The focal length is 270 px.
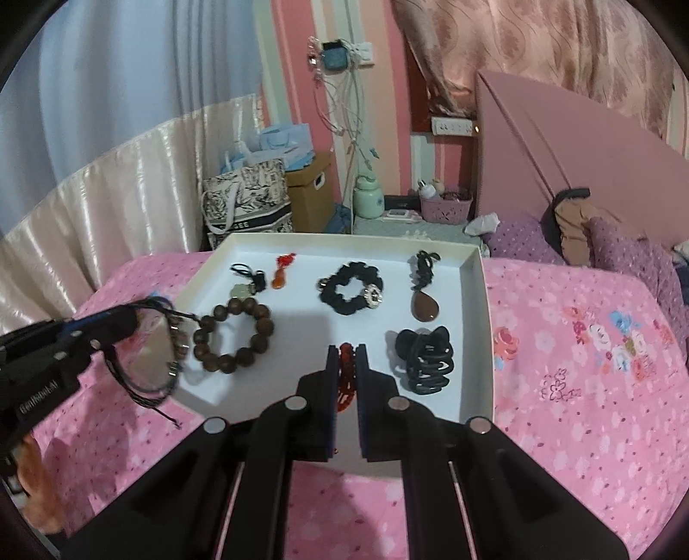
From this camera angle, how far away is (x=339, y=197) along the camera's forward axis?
1.07 m

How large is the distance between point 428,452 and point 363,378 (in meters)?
0.04

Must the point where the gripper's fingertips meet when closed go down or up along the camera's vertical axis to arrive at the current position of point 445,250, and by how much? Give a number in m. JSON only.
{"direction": "up", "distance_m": 0.073}

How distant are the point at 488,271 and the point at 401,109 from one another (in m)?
0.77

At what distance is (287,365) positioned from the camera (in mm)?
231

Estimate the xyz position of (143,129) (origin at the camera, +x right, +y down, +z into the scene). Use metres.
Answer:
(-0.440, -0.332, 0.377)

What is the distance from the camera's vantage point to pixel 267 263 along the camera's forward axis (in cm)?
34.2

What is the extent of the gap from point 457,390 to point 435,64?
90.8 cm

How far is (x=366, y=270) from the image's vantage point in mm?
281

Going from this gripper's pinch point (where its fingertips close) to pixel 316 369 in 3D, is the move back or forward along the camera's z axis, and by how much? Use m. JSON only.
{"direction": "forward", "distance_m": 0.095}

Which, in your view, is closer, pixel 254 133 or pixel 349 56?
pixel 349 56

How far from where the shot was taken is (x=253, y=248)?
1.178 feet

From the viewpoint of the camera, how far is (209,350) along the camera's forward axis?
0.24m

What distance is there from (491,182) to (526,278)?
2.119 ft

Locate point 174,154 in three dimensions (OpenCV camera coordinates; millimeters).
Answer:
(-372, -278, 441)

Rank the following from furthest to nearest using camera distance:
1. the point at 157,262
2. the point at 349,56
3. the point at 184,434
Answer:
1. the point at 349,56
2. the point at 157,262
3. the point at 184,434

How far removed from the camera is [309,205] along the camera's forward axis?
835 mm

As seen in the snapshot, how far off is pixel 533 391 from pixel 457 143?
92.0 cm

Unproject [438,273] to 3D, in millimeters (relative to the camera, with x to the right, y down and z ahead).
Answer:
(106, -10, 289)

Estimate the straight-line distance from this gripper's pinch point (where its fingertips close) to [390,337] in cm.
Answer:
11.8

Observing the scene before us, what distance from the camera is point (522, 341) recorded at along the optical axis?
0.20m

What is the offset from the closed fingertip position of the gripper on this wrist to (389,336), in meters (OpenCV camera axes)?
(0.040, 0.013, 0.112)

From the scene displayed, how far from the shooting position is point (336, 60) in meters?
0.66

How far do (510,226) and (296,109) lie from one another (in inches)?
34.55

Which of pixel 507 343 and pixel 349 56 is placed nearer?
pixel 507 343

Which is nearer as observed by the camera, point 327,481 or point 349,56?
point 327,481

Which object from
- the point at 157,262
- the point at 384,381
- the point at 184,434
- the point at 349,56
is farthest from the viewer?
the point at 349,56
